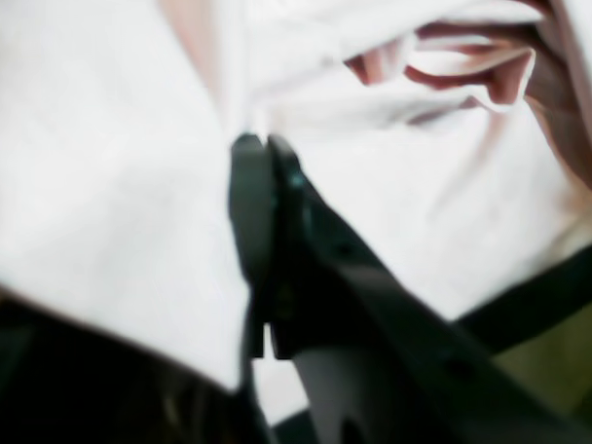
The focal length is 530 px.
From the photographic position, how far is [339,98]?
8.14 inches

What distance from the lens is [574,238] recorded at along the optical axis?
0.289 metres

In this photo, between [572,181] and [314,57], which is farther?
[572,181]

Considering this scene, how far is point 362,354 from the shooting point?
0.076 m

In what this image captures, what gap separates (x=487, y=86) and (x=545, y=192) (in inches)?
2.46

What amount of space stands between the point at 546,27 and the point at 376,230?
0.113 metres

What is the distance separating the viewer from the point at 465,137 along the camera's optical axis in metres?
0.244

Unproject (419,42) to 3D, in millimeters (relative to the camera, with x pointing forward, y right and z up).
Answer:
(222, 49, 73)

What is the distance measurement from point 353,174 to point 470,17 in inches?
3.13

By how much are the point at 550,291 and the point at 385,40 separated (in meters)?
0.164

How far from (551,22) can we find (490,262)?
107mm

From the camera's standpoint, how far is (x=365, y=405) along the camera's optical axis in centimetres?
7.7

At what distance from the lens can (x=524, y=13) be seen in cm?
22.7

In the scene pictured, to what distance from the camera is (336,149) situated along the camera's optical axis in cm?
21.4

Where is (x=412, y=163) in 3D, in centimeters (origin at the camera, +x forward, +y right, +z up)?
(23.3, 4.8, 2.5)

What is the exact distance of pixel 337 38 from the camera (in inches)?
7.70

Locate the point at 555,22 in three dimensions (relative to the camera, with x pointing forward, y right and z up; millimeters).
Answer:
(233, 106, 83)

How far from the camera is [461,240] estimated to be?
251 mm

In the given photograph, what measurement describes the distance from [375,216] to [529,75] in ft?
0.309
